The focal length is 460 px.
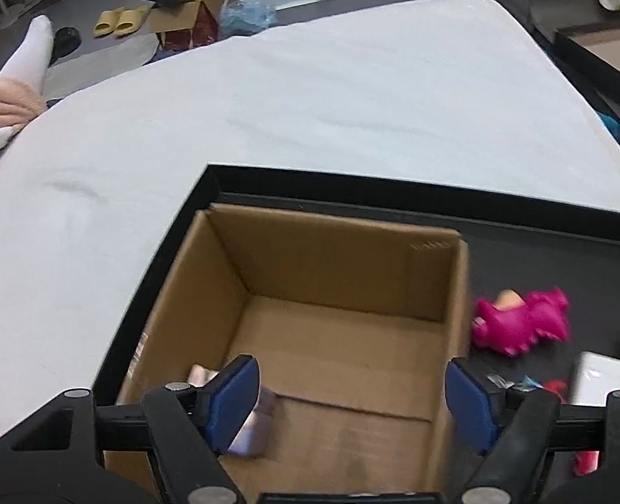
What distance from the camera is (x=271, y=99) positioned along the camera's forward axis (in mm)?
490

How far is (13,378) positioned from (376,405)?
1.036 ft

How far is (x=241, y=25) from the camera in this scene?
1.25 m

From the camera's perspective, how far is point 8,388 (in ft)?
1.11

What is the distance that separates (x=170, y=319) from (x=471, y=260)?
0.21 m

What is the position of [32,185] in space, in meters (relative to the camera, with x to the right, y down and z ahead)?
(-0.346, -0.081, 0.502)

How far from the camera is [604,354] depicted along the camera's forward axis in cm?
26.6

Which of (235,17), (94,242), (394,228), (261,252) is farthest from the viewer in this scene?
(235,17)

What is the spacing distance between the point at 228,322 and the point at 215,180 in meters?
0.15

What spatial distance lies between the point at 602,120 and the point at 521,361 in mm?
318

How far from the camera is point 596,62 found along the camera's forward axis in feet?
1.43

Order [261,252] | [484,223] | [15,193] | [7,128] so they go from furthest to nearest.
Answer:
[7,128] > [15,193] > [484,223] > [261,252]

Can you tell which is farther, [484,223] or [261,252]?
[484,223]

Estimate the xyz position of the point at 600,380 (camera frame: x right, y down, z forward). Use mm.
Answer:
(180, 81, 241)

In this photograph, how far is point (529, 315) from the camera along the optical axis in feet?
0.88

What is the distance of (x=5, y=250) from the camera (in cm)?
44.7

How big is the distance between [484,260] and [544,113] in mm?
195

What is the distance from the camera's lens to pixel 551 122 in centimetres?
39.7

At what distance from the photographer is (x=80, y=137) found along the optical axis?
0.53 meters

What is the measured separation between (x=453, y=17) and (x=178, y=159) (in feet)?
1.26

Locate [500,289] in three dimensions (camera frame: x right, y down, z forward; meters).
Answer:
(0.135, 0.027, 0.311)

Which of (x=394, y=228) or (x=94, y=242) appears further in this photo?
(x=94, y=242)

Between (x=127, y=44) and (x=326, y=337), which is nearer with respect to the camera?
(x=326, y=337)
